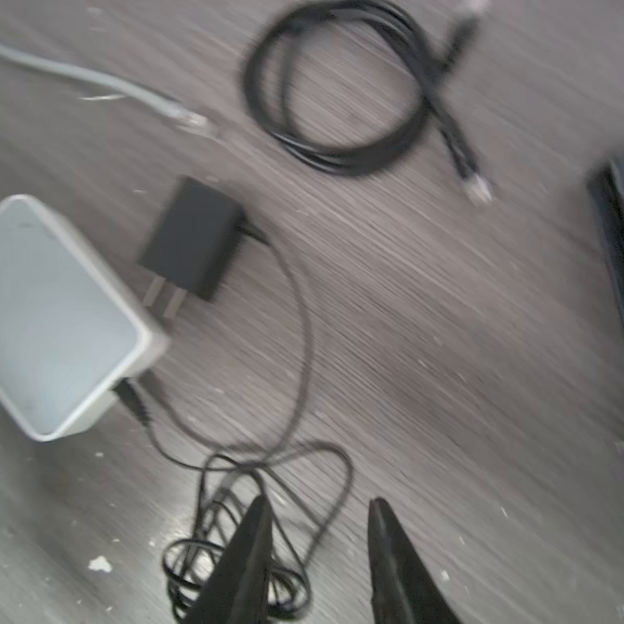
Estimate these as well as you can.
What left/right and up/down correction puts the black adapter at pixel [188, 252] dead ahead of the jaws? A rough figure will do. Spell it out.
Left six centimetres / up four centimetres

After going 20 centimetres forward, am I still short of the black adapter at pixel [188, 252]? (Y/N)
N

